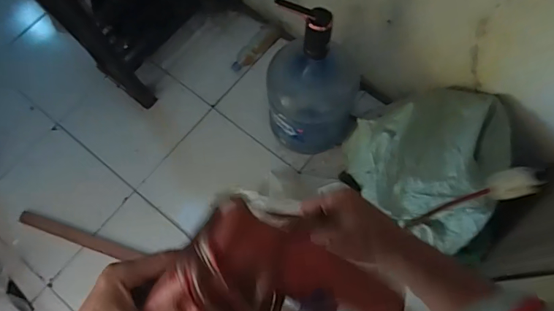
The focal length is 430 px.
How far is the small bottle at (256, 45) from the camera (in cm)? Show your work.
Edges: (232, 70), (276, 26)
Real size ≈ 23.4 cm
Apparent size = √((276 - 232)² + (70 - 26)²) = 62 px
Depth = focal length × real size / apparent size = 430 × 23.4 / 62 = 162.3 cm
